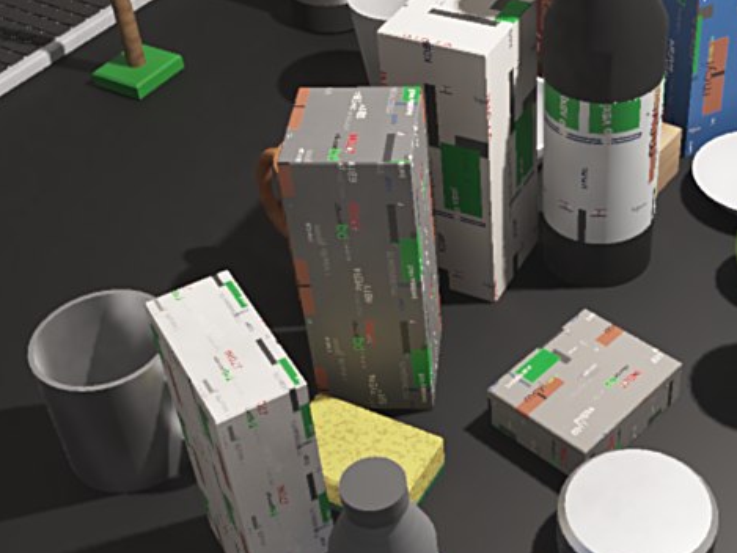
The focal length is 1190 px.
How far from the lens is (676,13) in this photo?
85.2cm

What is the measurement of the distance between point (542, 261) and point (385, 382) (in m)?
0.171

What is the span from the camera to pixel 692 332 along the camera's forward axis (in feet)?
2.513

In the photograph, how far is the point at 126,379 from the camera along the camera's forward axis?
66.2 cm

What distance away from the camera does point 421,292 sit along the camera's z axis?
67.4 centimetres

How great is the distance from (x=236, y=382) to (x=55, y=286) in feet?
1.230

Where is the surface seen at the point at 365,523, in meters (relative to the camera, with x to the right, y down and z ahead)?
(-0.001, 0.106, 0.515)

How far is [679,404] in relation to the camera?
0.721 meters

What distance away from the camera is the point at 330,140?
636mm

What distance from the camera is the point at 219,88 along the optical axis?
1.044 meters

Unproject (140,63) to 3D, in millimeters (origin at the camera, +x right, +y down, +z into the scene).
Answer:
(-197, -185, 1052)

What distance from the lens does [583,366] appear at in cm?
71.1

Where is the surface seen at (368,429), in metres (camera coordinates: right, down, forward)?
(0.000, 0.089, 0.696)

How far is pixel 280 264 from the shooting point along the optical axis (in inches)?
33.78
